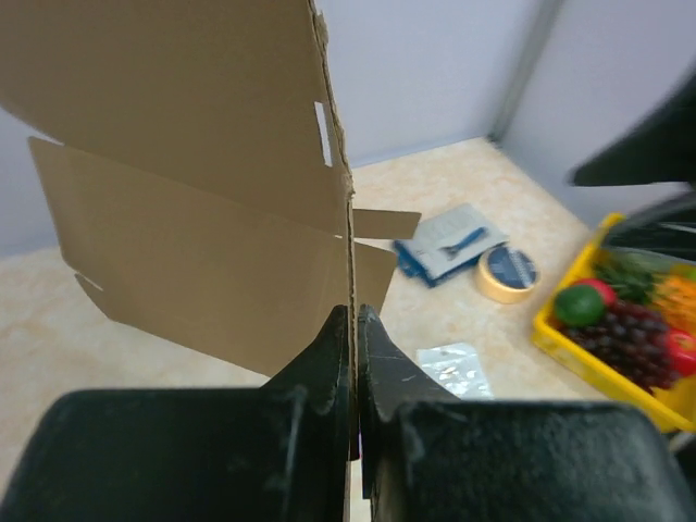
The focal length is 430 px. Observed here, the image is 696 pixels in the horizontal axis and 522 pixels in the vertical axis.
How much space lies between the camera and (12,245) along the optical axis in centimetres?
69.1

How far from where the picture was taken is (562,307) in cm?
63.2

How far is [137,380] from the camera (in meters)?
0.58

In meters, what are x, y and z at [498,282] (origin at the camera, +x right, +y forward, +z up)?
(0.245, 0.718, -0.035)

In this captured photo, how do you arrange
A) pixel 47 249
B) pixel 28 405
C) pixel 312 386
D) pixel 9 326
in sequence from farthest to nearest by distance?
pixel 47 249, pixel 9 326, pixel 28 405, pixel 312 386

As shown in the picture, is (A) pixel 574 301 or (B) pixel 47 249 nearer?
(A) pixel 574 301

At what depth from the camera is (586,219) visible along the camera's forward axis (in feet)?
3.08

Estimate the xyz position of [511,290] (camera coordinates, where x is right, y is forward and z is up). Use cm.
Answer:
(26.5, 71.1, -4.9)

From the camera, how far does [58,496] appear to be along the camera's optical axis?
30 mm

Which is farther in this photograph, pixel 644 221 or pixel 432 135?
pixel 432 135

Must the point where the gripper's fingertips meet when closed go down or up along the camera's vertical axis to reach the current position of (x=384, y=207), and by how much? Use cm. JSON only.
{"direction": "up", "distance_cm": 13.0}

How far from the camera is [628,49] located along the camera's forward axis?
78.2 centimetres

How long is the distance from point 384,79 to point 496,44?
0.28m

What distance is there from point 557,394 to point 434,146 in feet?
2.07

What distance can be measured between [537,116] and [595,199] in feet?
0.78

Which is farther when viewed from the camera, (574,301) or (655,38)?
(655,38)

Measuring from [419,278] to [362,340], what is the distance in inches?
25.81

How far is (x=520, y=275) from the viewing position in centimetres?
73.3

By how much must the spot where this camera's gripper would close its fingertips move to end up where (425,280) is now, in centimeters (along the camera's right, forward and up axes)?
(12.5, 59.2, -1.3)

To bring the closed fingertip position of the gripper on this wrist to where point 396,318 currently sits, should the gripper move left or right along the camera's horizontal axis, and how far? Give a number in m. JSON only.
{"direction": "right", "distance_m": 0.069}

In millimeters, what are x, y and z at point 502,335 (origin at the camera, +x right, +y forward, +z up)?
(246, 696, -121)

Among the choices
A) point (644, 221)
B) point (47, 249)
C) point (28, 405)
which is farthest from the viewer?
point (47, 249)

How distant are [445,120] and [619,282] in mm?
517

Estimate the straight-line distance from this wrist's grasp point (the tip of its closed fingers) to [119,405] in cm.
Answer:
11.7

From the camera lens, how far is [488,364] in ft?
2.16

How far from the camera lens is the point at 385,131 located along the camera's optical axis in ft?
3.04

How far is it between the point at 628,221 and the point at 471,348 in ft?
1.46
